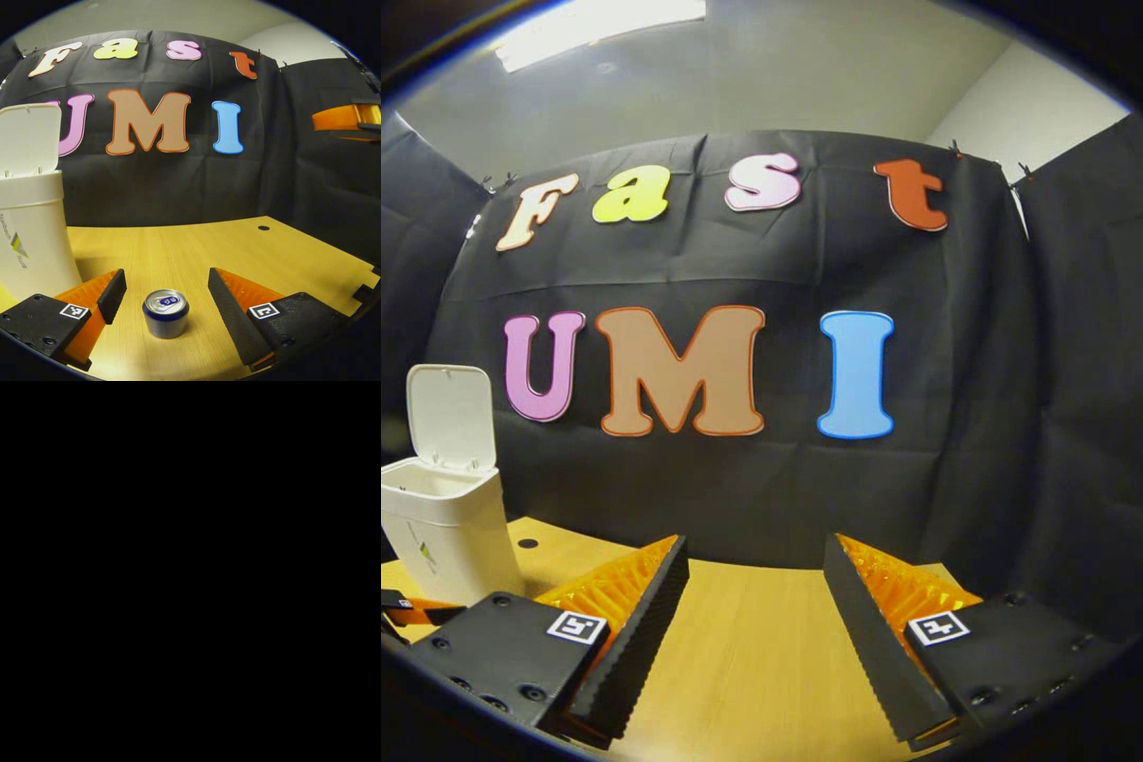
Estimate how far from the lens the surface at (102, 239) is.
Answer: Roughly 522 millimetres from the viewpoint.
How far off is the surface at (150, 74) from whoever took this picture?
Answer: Roughly 543 millimetres.
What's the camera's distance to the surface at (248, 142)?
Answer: The depth is 698 millimetres.
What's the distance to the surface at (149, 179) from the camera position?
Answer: Roughly 634 millimetres.
